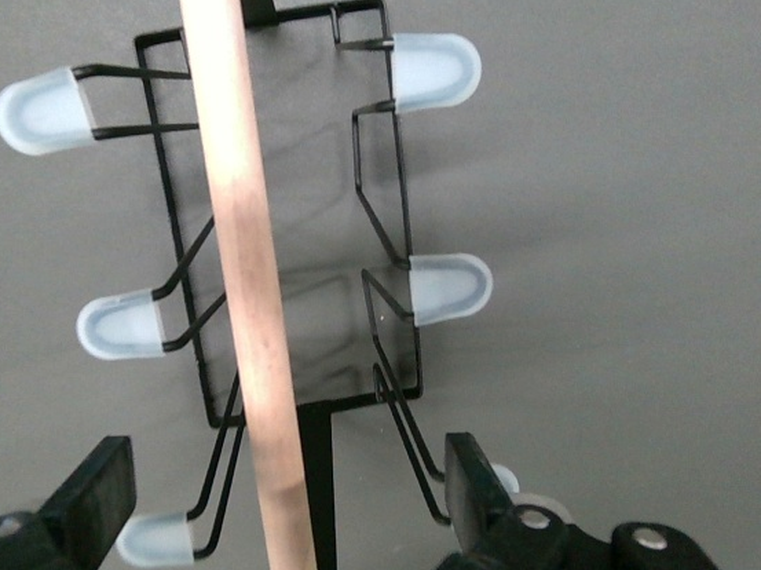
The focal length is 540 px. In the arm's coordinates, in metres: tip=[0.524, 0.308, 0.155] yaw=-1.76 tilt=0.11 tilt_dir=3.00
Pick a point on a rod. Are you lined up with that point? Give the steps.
Rod: at (241, 248)
Going straight down, the gripper lands at: (291, 469)
Gap right in the picture ≈ -0.008 m
Gap up in the picture ≈ 0.073 m
Picture right, in the arm's axes = (cos(yaw), sin(yaw)) = (cos(-1.76), sin(-1.76)) = (-0.188, -0.982)
Picture up, in the arm's axes = (-sin(yaw), cos(yaw)) = (0.982, -0.188)
Move = gap right × picture right + gap up × picture up = -0.008 × (-0.188, -0.982) + 0.073 × (0.982, -0.188) = (0.073, -0.006) m
New position = tip + move = (0.524, 0.308) + (0.073, -0.006) = (0.597, 0.302) m
Length of the move = √(0.073² + (-0.006)²) = 0.073 m
Lined up (within 0.02 m)? 0.073 ≥ 0.02, so no
